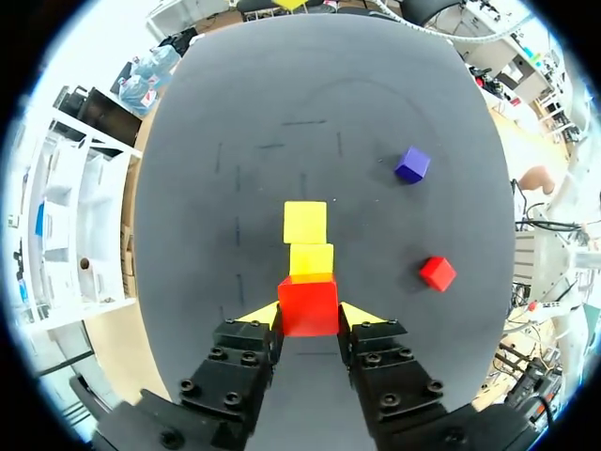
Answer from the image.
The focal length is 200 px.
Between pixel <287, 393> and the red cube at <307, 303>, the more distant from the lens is pixel <287, 393>.
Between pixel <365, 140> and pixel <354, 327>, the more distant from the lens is pixel <365, 140>.
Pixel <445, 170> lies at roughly 8.8 inches from the camera.
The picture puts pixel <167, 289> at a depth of 9.1 inches.
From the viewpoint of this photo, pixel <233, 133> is 9.4 inches away.
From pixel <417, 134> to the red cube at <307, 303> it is 10.4 inches.
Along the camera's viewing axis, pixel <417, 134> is 8.9 inches out.
